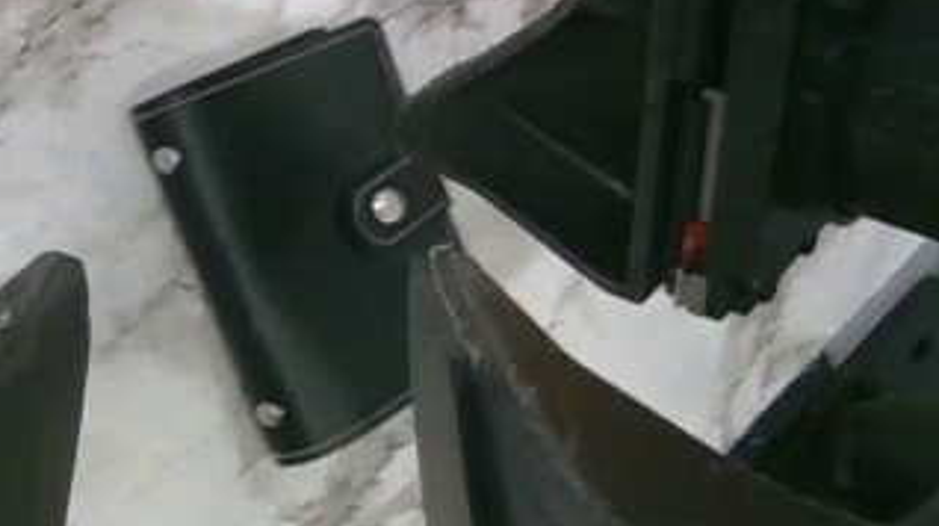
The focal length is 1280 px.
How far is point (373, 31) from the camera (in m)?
0.369
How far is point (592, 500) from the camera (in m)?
0.077
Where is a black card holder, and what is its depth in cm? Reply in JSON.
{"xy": [299, 199], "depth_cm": 34.8}
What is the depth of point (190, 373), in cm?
34.0
